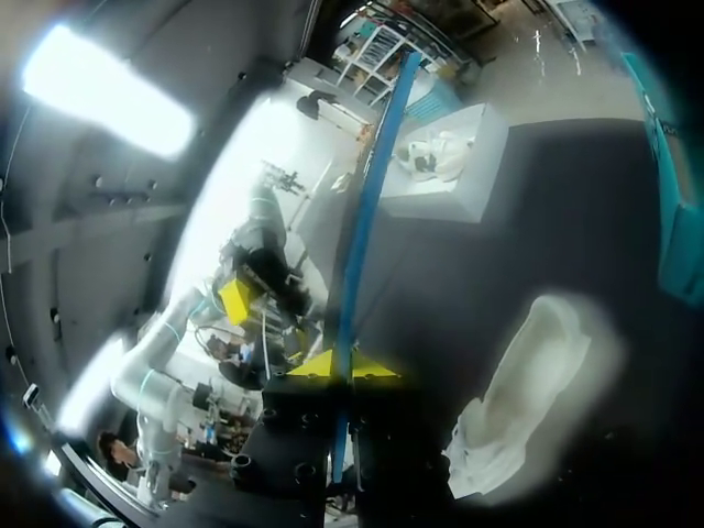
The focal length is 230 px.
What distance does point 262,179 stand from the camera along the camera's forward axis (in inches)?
57.74

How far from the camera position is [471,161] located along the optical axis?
0.370 m

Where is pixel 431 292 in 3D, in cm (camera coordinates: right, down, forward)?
(17.8, 5.2, 45.2)

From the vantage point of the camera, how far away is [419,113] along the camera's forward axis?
2075 mm

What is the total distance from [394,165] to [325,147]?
414.1 cm

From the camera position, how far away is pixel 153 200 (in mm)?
2772

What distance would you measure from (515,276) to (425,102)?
239.1 centimetres

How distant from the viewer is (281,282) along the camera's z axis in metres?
0.304

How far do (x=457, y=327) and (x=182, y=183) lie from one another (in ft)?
15.474

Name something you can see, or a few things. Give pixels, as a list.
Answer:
- shoe [528, 396]
- insole [536, 374]

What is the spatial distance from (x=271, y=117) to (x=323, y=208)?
3349 millimetres

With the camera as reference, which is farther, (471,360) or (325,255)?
(325,255)

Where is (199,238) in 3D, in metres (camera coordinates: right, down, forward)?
(-2.781, -0.546, 3.810)

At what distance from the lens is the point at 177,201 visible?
336.4cm

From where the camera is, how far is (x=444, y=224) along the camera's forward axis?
500mm

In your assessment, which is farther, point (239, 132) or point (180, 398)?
point (239, 132)

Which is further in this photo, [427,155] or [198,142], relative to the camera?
[198,142]

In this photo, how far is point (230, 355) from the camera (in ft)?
6.940
